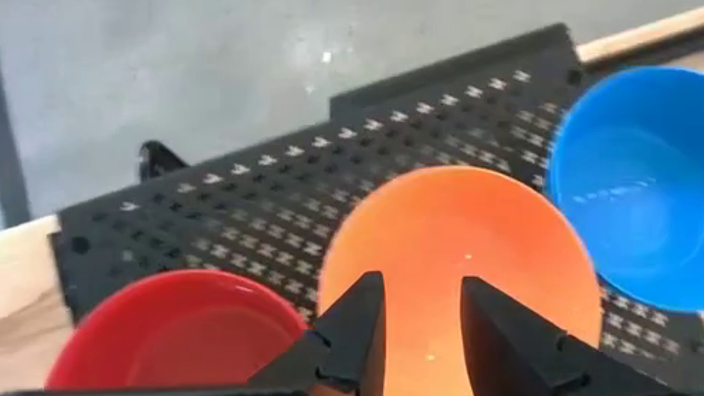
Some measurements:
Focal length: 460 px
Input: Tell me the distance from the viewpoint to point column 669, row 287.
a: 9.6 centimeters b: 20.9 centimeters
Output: b
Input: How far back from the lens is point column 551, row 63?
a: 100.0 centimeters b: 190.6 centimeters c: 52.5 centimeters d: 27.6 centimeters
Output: d
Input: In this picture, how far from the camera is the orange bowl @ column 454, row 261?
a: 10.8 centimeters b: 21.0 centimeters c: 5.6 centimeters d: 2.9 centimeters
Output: b
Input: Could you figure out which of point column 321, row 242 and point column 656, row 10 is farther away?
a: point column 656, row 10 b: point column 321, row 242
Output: a
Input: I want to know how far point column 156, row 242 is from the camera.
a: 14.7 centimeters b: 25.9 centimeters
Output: b
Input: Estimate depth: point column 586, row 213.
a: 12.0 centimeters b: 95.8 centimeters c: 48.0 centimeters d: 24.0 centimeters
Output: d
